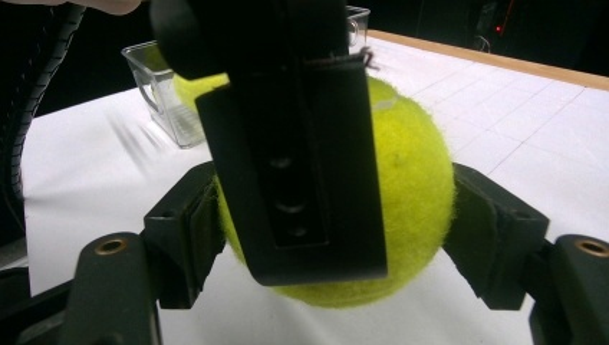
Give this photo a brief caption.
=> Robot gripper around a tennis ball
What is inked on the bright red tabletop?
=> The tabletop is white, not red, and it has thin dark straight lines on it.
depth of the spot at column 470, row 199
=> That's 3.0 in.
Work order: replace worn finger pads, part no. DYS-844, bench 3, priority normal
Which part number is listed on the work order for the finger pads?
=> DYS-844
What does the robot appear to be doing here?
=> It seems to be grasping a fuzzy ball between its fingers, perhaps to pick it up or put it down.
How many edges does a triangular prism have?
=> A triangular prism has nine edges.
